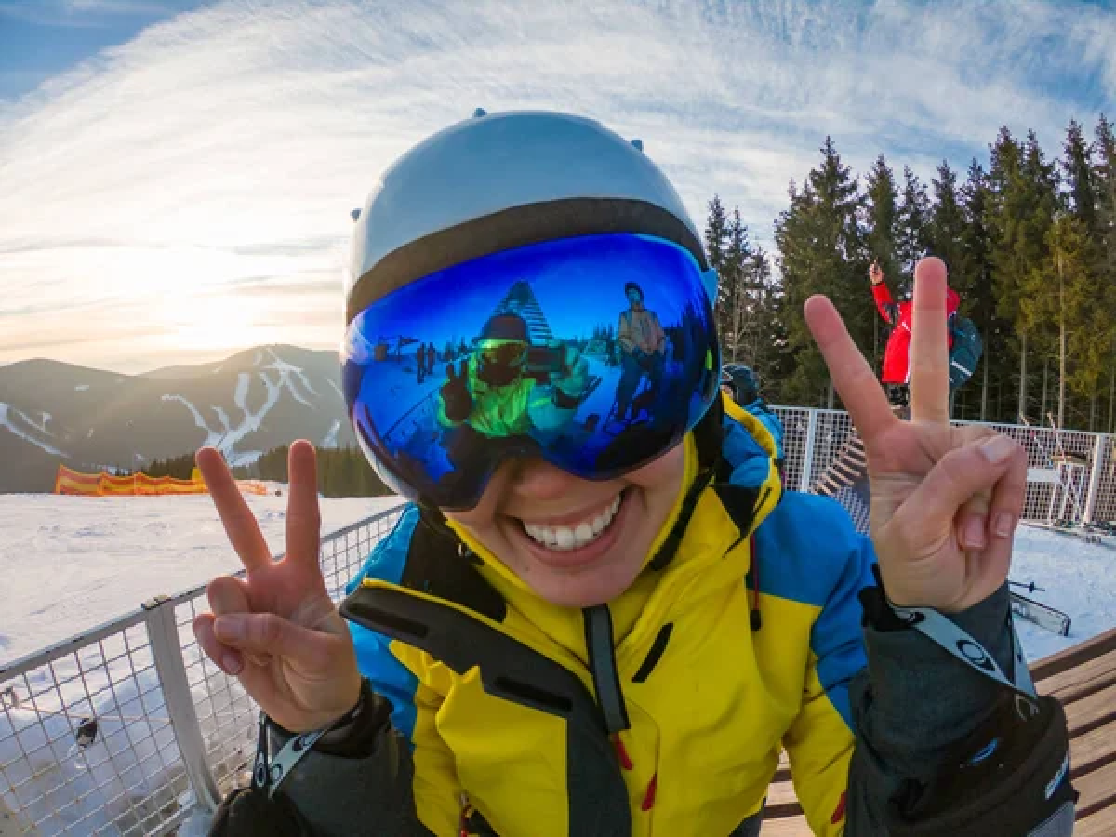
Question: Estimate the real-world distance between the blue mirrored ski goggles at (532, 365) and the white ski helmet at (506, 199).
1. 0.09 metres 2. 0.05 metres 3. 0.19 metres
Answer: 1

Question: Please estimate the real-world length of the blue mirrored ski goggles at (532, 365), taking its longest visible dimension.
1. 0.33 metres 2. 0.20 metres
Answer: 2

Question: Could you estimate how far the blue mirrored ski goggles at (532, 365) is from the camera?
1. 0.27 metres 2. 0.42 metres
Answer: 2

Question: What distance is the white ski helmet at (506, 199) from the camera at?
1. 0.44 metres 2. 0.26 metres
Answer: 1

